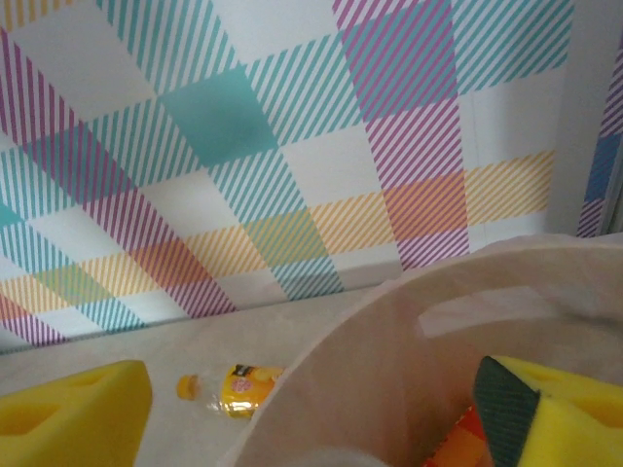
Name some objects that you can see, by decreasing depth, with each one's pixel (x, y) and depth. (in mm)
- yellow plastic bottle: [238, 393], 437 mm
- beige plastic bin: [395, 372], 206 mm

